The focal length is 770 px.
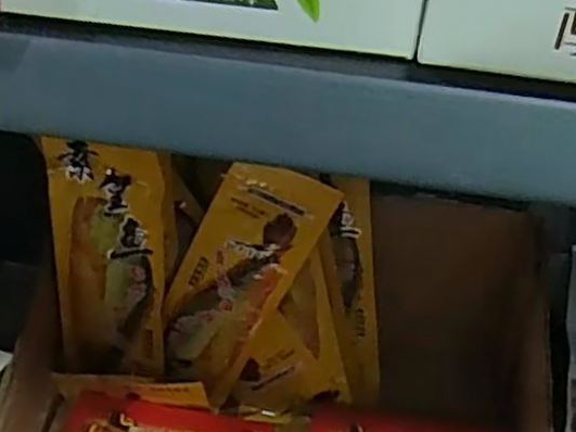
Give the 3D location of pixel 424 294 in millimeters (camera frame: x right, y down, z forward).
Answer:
(106, 61, 594)

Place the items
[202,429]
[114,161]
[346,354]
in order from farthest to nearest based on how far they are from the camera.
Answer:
[346,354], [202,429], [114,161]

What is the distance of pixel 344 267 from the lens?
0.570 m

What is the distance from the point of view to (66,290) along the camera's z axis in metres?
0.529

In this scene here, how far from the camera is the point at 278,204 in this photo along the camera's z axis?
19.81 inches

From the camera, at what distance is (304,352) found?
558mm

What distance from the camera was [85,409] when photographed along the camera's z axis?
547mm

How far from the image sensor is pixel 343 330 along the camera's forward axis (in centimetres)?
59.6

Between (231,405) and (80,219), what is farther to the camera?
(231,405)

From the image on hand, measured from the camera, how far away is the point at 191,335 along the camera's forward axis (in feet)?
1.799

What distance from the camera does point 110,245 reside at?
0.512 meters

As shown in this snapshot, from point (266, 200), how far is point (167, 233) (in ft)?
0.244

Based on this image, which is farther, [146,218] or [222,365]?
[222,365]

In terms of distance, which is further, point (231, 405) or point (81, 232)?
point (231, 405)

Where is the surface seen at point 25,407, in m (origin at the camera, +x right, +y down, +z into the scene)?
(-0.169, 0.124, 0.502)

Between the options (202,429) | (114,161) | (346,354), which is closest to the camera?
(114,161)

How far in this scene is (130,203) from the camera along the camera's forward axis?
502 millimetres

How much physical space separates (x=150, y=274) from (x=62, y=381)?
0.402 ft

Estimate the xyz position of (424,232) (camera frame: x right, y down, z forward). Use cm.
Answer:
(10.5, 1.3, 58.9)

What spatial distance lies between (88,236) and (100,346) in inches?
3.54

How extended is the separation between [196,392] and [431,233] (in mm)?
211

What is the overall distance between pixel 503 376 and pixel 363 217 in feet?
0.512

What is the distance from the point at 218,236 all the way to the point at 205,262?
0.84 inches
